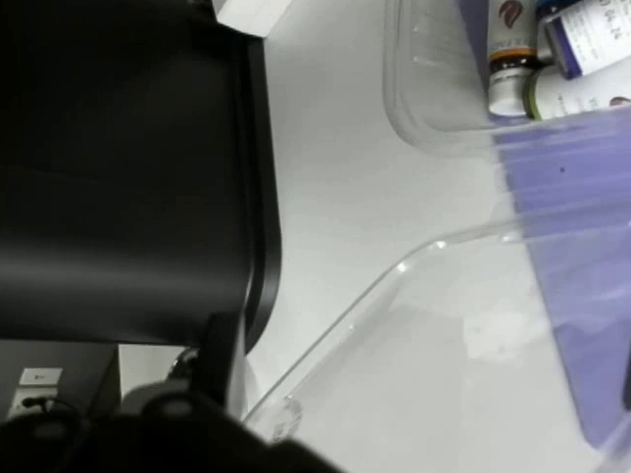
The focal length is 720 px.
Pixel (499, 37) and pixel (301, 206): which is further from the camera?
Pixel (301, 206) is more distant.
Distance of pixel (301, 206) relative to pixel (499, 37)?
19.1 cm or so.
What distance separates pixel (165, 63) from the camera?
Around 50.1 cm.
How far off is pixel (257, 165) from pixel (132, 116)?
~8.8 cm
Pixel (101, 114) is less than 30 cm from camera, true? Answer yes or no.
No
